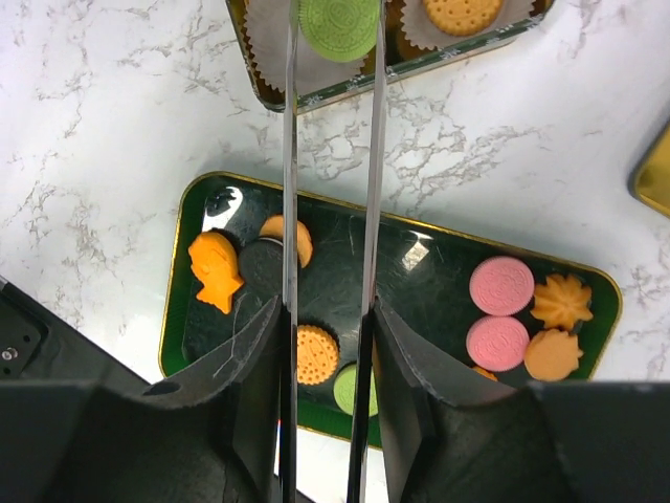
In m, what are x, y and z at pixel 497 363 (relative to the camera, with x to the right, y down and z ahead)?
(0.123, 0.083, 0.305)

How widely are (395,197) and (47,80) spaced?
10.65 inches

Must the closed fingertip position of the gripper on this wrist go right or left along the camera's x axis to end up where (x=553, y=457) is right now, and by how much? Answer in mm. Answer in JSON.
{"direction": "right", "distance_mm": 20}

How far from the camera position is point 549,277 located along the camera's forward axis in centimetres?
29.1

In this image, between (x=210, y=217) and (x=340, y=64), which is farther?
(x=210, y=217)

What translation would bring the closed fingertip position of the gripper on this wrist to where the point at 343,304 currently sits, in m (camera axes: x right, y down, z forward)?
(0.010, 0.019, 0.166)

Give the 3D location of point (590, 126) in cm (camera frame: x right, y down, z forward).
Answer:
(17.3, -8.4, 27.2)

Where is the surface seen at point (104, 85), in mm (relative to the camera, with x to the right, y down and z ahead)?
(-168, -122, 296)

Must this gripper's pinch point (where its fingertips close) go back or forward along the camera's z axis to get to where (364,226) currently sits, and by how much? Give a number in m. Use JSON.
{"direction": "forward", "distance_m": 0.150}

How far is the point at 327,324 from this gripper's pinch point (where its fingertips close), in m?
0.175

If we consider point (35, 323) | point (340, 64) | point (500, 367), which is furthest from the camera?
point (35, 323)

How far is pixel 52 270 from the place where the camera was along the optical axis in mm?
337

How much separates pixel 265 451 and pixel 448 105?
252 millimetres

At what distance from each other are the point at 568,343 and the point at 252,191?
9.91 inches

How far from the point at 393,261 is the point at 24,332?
0.314 metres

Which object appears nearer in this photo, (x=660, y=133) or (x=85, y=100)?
(x=660, y=133)

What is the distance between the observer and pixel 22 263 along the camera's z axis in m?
0.338

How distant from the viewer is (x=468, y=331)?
0.308 meters

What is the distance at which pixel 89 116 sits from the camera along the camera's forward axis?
0.994 ft

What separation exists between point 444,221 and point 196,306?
0.204 metres

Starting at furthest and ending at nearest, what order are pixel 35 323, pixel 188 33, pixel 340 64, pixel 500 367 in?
pixel 35 323 → pixel 500 367 → pixel 188 33 → pixel 340 64

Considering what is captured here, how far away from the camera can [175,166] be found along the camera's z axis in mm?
305

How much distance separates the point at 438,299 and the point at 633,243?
0.142 m

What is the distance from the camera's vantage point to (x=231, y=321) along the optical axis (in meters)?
0.328

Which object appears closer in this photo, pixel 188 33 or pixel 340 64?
pixel 340 64

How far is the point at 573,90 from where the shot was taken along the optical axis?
0.878ft

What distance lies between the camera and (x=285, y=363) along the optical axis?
5.18 inches
